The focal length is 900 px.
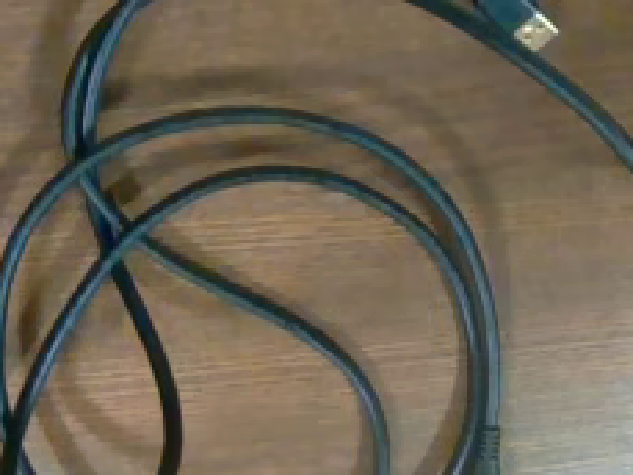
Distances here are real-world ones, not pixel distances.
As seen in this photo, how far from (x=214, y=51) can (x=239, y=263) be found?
0.240 ft

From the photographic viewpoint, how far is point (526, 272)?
32.2 centimetres

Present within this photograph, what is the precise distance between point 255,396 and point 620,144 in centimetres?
15.6

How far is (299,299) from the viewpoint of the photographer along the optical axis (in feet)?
1.046

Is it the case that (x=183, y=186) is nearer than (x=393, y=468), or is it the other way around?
(x=183, y=186)

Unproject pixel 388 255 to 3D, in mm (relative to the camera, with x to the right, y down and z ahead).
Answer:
(26, 6, 319)

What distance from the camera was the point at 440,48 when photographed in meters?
0.315

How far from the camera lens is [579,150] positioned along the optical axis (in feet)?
1.048

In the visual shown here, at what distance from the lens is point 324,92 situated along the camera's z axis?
1.032 feet

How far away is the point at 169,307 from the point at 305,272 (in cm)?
4.8

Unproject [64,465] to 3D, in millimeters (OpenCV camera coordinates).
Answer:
(-84, 78, 319)

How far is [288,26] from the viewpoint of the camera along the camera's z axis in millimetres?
313

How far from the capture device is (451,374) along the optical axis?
0.323 metres

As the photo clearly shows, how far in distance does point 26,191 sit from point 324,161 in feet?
0.327

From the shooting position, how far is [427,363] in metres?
0.322

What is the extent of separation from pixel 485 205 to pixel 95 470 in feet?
0.537

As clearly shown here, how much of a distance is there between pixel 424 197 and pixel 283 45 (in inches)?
2.83

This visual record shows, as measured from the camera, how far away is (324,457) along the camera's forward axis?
32.3cm

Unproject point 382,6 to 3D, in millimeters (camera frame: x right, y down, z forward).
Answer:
(24, -81, 314)
